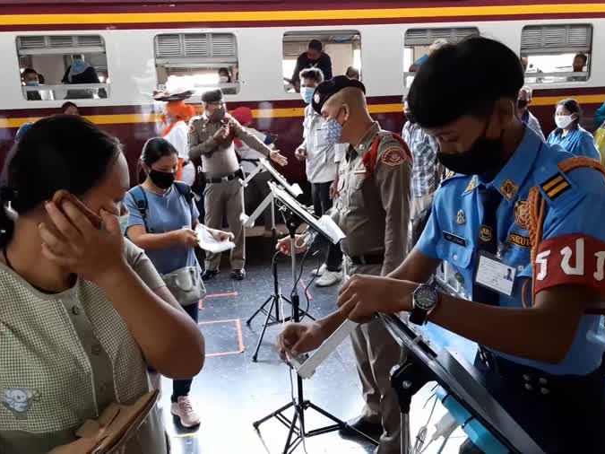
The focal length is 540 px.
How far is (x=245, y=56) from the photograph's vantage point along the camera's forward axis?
6.46 m

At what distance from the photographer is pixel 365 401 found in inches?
120

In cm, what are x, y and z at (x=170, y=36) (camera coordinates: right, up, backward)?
(-155, 224, -632)

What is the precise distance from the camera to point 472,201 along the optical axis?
1508mm

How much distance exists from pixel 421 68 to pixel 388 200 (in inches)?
55.2

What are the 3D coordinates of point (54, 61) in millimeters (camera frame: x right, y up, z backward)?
(-2921, 1944, -6269)

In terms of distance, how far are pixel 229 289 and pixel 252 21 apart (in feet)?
10.7

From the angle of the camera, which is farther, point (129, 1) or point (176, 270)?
point (129, 1)

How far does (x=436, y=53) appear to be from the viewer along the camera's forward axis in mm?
1272

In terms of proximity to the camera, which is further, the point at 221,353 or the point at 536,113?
the point at 536,113

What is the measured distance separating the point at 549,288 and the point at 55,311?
1.07 meters

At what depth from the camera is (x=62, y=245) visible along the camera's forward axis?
99cm

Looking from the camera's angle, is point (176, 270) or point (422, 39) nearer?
point (176, 270)

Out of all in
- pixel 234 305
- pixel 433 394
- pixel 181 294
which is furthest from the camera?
pixel 234 305

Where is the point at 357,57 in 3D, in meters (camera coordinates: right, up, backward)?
(0.70, 2.17, -6.96)

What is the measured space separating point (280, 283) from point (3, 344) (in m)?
4.32

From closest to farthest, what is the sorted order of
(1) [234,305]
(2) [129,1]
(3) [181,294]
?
1. (3) [181,294]
2. (1) [234,305]
3. (2) [129,1]

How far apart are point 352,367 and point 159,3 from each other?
4736 millimetres

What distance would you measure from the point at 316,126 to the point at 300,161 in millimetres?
1213

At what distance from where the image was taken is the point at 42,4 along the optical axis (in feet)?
19.6

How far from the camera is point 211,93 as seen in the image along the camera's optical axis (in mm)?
5343

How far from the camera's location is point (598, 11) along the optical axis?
7.09 meters

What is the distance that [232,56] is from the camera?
6.50 m
